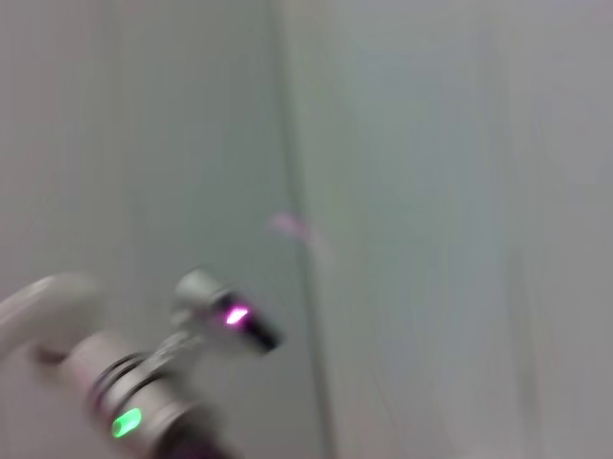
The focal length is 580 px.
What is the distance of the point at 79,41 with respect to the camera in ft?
3.86

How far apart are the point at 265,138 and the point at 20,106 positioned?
1.608 ft

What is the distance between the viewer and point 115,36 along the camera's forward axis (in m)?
1.19

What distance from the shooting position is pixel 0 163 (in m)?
1.17

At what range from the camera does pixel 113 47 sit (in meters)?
1.19

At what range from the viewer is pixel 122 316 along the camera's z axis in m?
1.24

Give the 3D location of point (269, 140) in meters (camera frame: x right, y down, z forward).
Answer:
(-0.094, -0.199, 1.264)

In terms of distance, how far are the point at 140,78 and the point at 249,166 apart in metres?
0.28

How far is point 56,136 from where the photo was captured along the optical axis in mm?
1186

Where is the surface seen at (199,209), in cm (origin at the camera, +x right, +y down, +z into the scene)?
(-24.6, -4.6, 125.8)

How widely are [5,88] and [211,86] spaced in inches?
15.73

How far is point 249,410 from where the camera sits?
4.363 feet

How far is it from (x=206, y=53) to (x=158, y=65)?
0.10 m

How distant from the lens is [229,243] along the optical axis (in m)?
1.28

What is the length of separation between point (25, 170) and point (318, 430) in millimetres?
856

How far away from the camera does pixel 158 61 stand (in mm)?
1208

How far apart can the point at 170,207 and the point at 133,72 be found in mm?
286

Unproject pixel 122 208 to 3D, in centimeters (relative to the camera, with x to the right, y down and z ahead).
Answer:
(-40.1, -4.7, 122.5)
